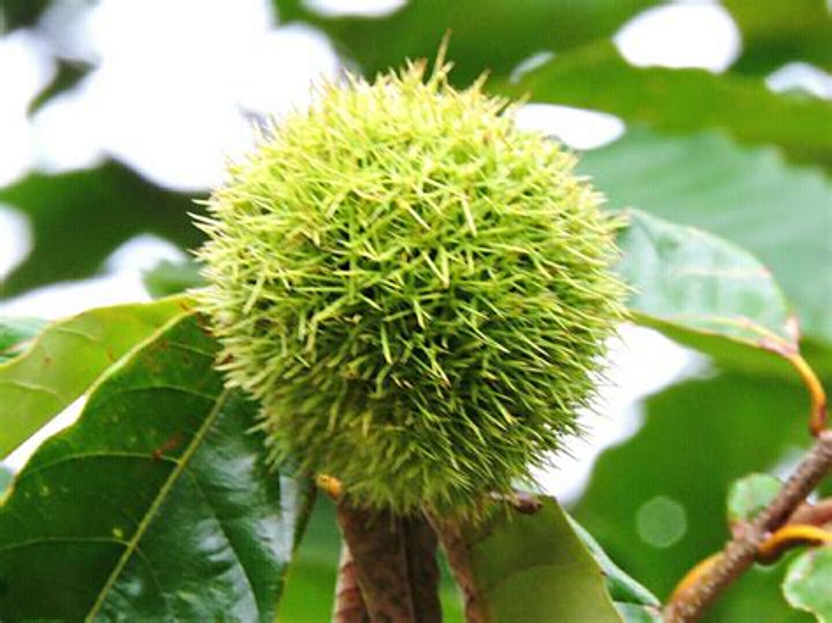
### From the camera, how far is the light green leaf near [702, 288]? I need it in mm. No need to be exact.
366 mm.

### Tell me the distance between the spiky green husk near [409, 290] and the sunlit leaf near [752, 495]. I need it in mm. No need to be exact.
88 mm.

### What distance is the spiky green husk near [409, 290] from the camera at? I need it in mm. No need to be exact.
282 mm.

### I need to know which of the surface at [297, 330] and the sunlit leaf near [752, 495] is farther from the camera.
The sunlit leaf near [752, 495].

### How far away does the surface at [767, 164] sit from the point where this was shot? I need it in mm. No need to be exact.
448 mm.

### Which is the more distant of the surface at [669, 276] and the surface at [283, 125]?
The surface at [669, 276].

